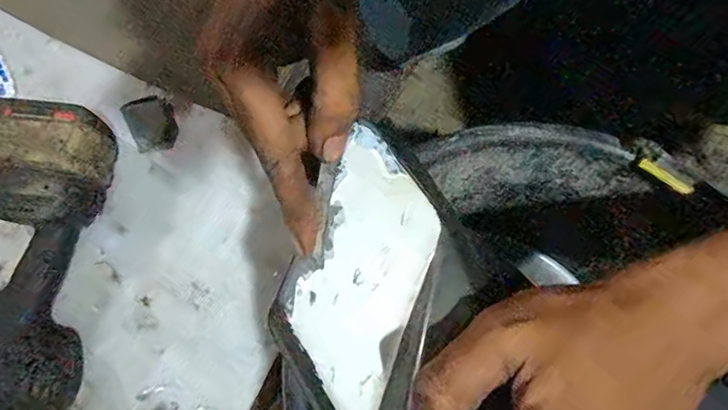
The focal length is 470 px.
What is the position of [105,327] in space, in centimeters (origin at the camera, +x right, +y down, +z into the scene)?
(-23.9, 11.3, 41.9)

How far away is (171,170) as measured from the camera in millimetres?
462

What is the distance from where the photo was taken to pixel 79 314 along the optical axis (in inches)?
16.37

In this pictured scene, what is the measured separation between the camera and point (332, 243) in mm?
239

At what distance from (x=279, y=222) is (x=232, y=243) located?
0.049 m

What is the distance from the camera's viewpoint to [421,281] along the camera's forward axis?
236 millimetres

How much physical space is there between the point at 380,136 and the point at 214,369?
0.947 feet

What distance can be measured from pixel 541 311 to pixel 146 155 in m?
0.401

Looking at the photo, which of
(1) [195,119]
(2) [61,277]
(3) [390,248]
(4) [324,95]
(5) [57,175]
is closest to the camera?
(4) [324,95]

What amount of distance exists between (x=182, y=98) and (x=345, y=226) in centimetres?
32.2

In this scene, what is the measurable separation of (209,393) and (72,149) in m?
0.246

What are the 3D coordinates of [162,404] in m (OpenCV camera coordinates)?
(-0.178, 0.175, 0.411)

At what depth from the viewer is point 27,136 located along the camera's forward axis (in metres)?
0.380

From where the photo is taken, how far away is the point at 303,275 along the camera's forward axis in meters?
0.237

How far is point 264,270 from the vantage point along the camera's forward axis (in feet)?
1.448

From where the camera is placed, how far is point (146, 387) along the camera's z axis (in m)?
0.413

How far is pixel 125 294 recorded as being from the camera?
16.92 inches

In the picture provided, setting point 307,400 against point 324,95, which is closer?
point 324,95

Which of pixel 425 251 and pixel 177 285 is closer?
pixel 425 251

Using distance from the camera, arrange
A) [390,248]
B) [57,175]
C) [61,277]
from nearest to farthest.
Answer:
1. [390,248]
2. [57,175]
3. [61,277]

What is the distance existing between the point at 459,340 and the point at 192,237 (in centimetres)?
31.9

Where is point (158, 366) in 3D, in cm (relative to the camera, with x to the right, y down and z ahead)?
(-18.7, 14.5, 42.0)

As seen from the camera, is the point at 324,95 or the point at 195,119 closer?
the point at 324,95
